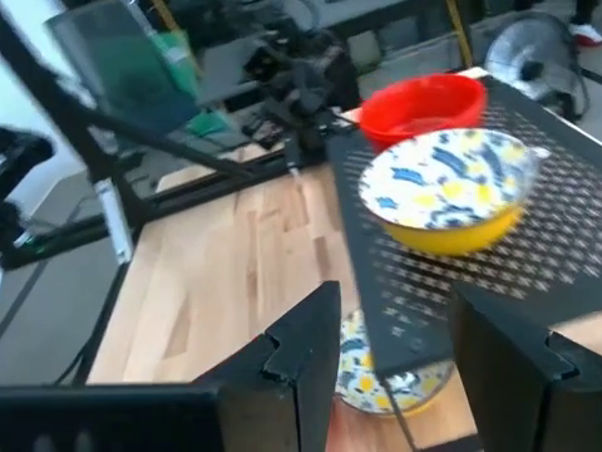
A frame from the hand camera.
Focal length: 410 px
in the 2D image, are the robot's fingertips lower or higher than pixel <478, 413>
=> The robot's fingertips are higher in the 2D image.
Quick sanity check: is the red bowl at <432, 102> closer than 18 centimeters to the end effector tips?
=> No.
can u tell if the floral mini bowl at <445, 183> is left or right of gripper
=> Right!
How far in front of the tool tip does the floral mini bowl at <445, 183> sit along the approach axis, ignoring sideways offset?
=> 21.6 centimeters more.
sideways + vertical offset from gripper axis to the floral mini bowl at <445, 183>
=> Move 6.0 centimeters right and 2.5 centimeters down.
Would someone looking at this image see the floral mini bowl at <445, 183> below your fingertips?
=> No.
